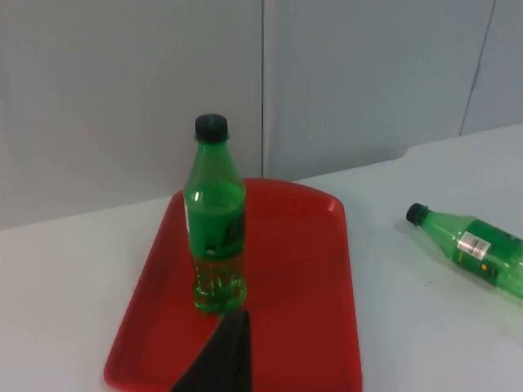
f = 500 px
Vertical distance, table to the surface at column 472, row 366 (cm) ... 0
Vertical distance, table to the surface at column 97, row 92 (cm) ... 18
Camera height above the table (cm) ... 44
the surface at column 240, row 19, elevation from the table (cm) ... 25
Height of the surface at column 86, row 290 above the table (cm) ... 0
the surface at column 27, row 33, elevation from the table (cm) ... 26
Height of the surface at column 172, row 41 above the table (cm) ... 23
